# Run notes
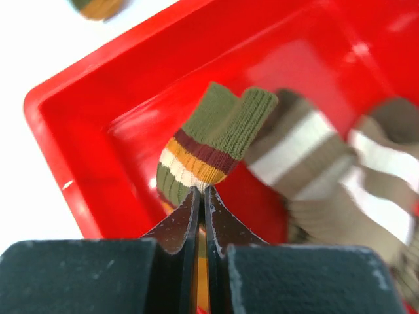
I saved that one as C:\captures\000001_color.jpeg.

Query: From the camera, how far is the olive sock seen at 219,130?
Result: 15.5 cm.
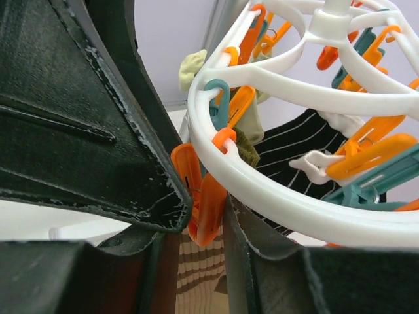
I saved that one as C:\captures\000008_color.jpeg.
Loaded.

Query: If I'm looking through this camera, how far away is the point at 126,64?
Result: 13.1 cm.
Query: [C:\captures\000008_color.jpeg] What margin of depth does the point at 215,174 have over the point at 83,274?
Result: 6.7 cm.
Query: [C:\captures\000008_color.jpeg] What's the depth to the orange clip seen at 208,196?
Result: 12.4 cm.
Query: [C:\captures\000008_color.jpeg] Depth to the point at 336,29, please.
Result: 16.7 cm.
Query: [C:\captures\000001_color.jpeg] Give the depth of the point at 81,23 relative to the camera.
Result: 26.6 cm.
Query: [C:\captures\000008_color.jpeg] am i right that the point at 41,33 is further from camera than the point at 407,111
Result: Nope.
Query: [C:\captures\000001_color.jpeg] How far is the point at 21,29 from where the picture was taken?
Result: 27.0 cm.
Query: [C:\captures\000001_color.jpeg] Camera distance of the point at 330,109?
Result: 23.9 cm.
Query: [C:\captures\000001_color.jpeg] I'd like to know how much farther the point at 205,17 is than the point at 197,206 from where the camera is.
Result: 8.0 cm.
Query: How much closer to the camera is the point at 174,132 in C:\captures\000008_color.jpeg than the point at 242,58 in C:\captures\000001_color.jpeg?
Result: 10.8 cm.
